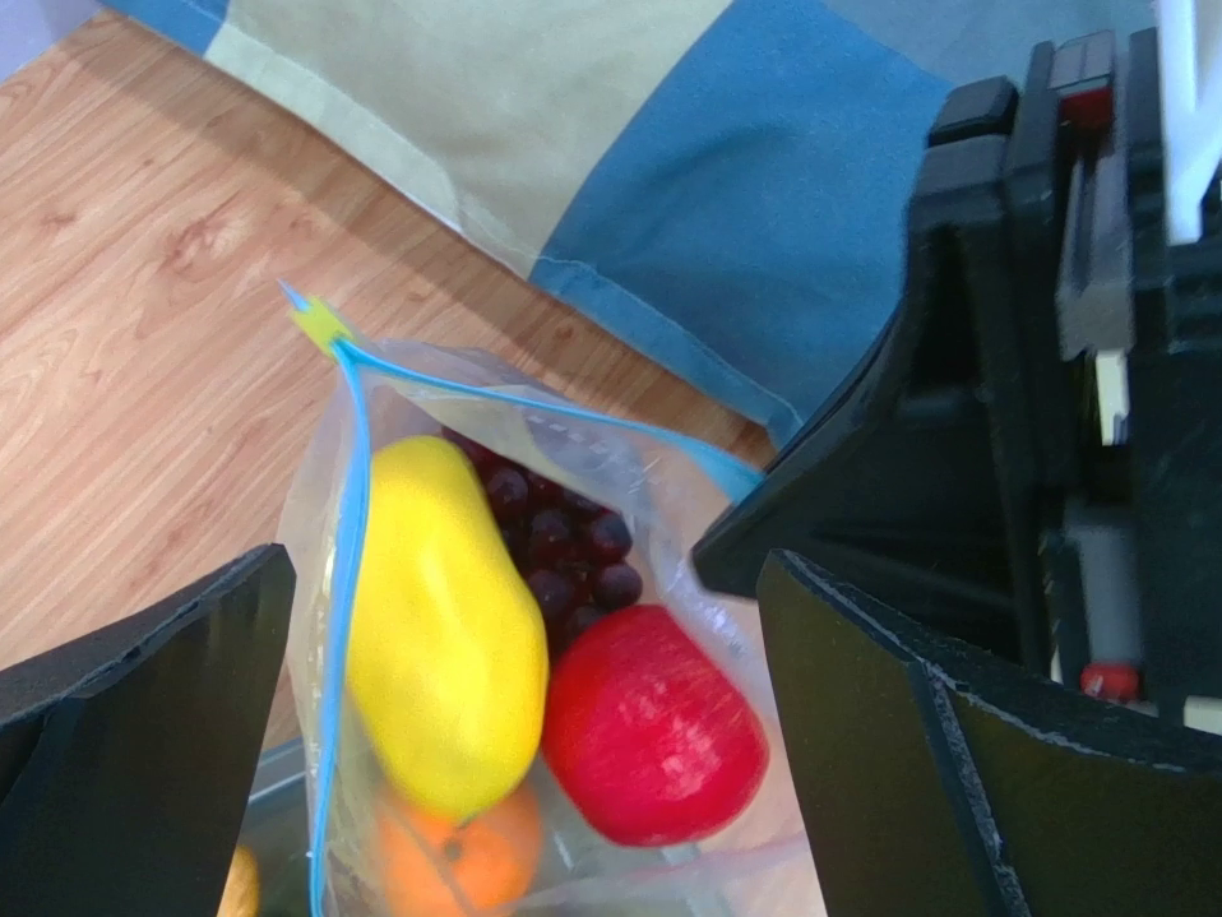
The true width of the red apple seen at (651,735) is 0.07m.
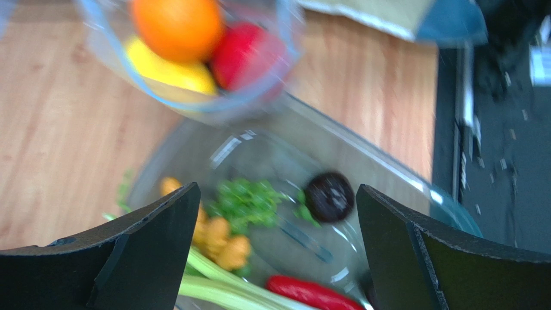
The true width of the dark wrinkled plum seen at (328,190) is 0.06m.
